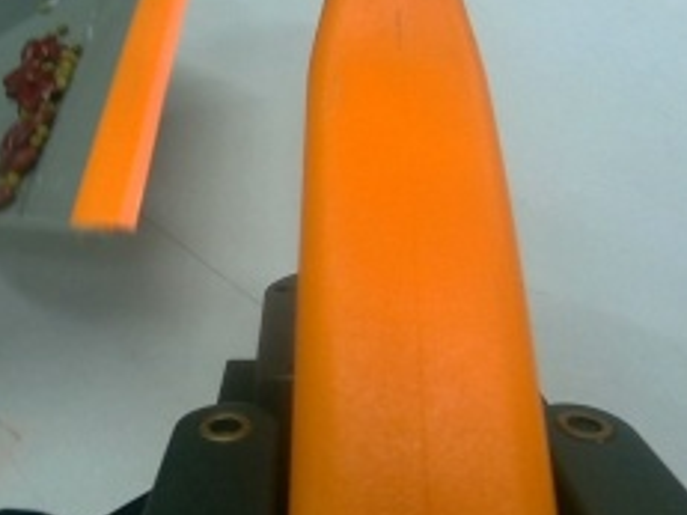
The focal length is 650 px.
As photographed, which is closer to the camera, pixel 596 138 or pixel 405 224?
pixel 405 224

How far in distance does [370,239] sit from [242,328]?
14.4 centimetres

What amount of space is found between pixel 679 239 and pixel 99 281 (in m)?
0.201

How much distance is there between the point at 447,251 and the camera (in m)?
0.077

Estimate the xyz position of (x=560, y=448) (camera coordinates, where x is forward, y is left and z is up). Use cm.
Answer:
(7.5, -2.5, -2.2)

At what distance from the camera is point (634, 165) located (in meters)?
0.235

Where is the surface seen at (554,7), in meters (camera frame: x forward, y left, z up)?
(0.304, -0.096, 0.113)

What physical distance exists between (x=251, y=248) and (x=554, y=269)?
4.15 inches

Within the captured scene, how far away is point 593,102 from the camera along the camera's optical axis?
26.0 cm

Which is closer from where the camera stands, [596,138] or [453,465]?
[453,465]

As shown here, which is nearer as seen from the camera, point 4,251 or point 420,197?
point 420,197

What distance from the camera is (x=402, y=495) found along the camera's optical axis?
6.3 cm

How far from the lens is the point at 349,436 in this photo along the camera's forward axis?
6.6cm

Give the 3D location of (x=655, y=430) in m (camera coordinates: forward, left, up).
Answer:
(0.172, -0.082, -0.046)

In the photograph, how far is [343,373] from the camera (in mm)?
70

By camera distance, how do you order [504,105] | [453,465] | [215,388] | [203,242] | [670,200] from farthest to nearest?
[504,105] → [203,242] → [670,200] → [215,388] → [453,465]

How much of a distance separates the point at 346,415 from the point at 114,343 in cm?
17.3

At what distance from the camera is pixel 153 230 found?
0.253m

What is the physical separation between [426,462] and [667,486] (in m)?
0.026

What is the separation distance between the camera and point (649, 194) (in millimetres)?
225

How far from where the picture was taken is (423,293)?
0.244ft

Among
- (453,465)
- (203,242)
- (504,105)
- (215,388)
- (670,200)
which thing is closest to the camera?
(453,465)

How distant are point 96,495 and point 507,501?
15.8cm
